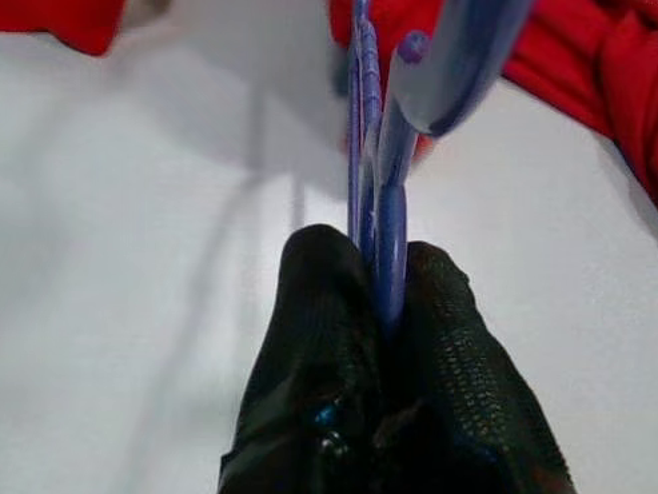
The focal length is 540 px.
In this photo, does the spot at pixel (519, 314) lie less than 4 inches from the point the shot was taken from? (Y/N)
N
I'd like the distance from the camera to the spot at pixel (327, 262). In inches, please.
Around 3.0 inches.
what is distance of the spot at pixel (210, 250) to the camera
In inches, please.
Looks like 7.8 inches.
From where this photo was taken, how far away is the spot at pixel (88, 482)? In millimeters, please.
Somewhere near 149 millimeters.
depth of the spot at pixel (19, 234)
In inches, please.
About 7.1 inches.
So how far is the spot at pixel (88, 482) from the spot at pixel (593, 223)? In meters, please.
0.240 meters or so.
